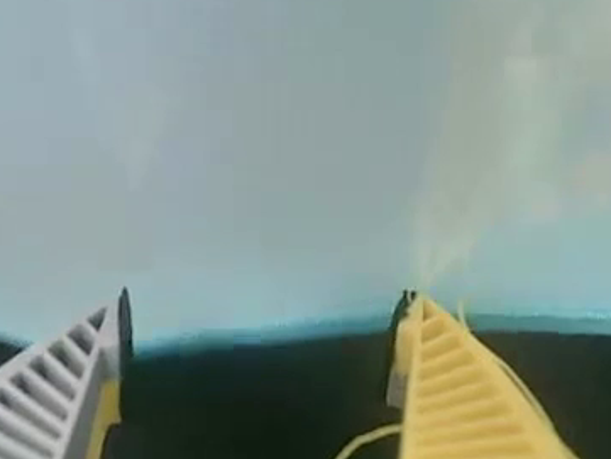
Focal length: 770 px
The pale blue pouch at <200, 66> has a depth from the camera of 156 mm.
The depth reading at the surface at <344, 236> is 156 mm.
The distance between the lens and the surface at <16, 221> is 164 mm.
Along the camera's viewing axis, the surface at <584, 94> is 157 mm out.
